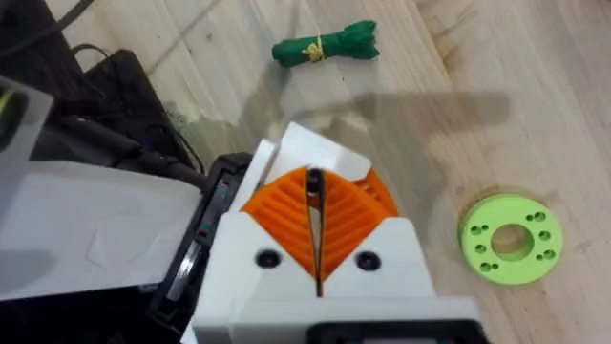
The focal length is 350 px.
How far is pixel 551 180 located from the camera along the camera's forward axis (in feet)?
1.083

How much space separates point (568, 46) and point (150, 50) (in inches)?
16.43

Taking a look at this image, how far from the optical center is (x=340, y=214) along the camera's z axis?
0.143 m

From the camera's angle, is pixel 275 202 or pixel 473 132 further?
pixel 473 132

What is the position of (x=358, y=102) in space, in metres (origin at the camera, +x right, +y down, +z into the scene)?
(0.049, -0.065, 0.354)

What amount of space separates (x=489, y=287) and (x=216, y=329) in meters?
0.342

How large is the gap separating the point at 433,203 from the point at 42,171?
0.318m

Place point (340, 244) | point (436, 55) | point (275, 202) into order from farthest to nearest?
1. point (436, 55)
2. point (275, 202)
3. point (340, 244)

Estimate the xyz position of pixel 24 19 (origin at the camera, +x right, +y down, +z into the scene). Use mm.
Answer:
(-328, -170, 401)

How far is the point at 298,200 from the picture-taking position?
5.97 inches

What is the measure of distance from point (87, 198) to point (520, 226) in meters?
0.357

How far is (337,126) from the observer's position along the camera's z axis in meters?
0.362

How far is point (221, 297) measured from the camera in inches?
4.09

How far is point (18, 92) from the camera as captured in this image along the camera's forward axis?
0.128m

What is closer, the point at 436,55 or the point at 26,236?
the point at 26,236

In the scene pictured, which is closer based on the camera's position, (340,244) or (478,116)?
(340,244)

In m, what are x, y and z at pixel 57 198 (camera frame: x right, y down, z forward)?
(-0.110, 0.014, 0.152)

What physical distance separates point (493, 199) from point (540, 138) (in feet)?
0.237

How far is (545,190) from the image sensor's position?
1.091ft

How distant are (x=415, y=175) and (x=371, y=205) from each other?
225 mm

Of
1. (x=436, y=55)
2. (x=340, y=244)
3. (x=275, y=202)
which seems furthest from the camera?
(x=436, y=55)

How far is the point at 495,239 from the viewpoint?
0.345 m

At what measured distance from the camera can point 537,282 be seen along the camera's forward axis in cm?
34.7
